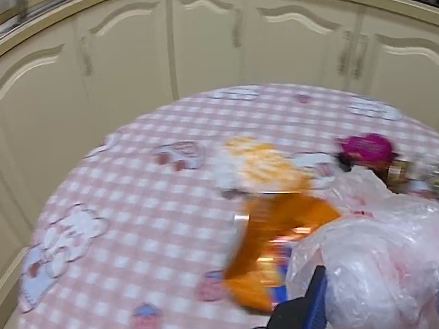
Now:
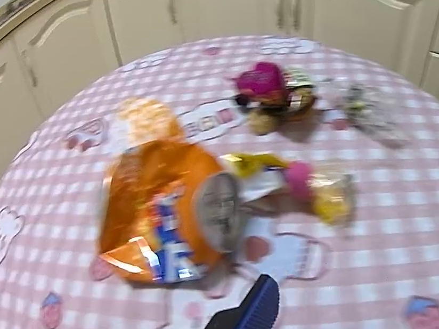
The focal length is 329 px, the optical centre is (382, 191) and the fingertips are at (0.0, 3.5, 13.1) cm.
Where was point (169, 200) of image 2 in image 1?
[297, 245]
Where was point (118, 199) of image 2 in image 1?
[247, 235]
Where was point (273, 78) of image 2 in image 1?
[384, 151]
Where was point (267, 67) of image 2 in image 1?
[380, 140]
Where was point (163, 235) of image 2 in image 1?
[286, 272]
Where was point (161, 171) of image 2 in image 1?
[290, 218]
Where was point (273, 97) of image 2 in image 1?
[378, 165]
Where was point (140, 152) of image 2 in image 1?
[275, 198]
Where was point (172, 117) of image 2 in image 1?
[298, 170]
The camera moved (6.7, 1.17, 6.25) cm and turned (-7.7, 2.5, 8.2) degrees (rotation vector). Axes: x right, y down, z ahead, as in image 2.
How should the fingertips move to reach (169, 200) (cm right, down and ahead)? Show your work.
Match in image 1: (297, 245)
Lens distortion: too large to triangulate
Depth ≈ 17.7 cm
Right of the camera ≈ -13.5 cm
Down from the camera ≈ 0.5 cm
From the fingertips = (right, down, depth) - fingertips = (-13.5, 0.5, 17.7) - (0.0, 3.5, 13.1) = (-13.5, -3.0, 4.6) cm
Between the fingers? no
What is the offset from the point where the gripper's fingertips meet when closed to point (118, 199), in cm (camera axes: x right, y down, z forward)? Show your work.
Match in image 1: (247, 235)
Lens distortion: too large to triangulate
Depth ≈ 16.3 cm
Right of the camera ≈ -17.3 cm
Down from the camera ≈ 0.5 cm
From the fingertips = (right, down, depth) - fingertips = (-17.3, 0.5, 16.3) - (0.0, 3.5, 13.1) = (-17.3, -3.0, 3.2) cm
Between the fingers? no
